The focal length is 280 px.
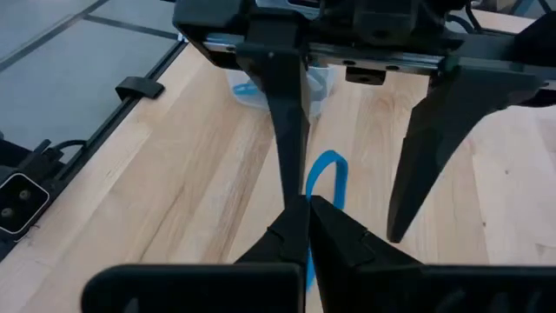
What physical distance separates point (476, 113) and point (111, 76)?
1.94m

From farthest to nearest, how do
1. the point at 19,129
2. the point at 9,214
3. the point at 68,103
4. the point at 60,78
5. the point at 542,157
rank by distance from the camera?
1. the point at 60,78
2. the point at 68,103
3. the point at 19,129
4. the point at 542,157
5. the point at 9,214

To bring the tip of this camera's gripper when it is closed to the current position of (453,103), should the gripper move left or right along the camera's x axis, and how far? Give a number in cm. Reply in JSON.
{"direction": "right", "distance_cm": 5.7}

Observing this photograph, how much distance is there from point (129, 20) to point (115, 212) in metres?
2.21

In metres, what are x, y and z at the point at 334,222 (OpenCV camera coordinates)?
(0.016, 0.018, 0.080)

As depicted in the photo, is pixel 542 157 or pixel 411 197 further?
pixel 542 157

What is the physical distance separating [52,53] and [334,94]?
211.8 cm

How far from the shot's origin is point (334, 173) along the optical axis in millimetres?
309

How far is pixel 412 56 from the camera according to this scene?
0.410ft

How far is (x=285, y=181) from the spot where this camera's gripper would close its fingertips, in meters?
0.02

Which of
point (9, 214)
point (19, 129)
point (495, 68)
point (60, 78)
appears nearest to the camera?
point (495, 68)

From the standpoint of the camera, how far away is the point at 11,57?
69.80 inches

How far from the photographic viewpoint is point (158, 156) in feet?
1.03

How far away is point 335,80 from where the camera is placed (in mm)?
405

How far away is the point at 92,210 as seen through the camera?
0.27 metres

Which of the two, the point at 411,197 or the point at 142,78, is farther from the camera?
the point at 142,78

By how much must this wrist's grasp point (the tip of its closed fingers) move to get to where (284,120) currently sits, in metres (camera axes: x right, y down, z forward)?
(-0.008, -0.036, 0.019)

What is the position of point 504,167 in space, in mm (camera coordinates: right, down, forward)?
(262, 11, 325)

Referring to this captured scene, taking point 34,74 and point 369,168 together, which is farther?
point 34,74

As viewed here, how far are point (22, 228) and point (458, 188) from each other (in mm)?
428

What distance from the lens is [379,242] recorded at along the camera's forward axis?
6.8 centimetres

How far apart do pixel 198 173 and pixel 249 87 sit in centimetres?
12.8

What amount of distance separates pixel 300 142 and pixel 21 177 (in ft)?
0.85

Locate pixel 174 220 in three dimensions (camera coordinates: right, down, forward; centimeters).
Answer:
(-10.1, 6.0, 26.9)

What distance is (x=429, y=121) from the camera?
114 mm

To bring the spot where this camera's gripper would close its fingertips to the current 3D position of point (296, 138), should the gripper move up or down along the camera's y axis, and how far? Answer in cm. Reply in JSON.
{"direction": "up", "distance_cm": 2.7}

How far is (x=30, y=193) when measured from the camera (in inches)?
9.80
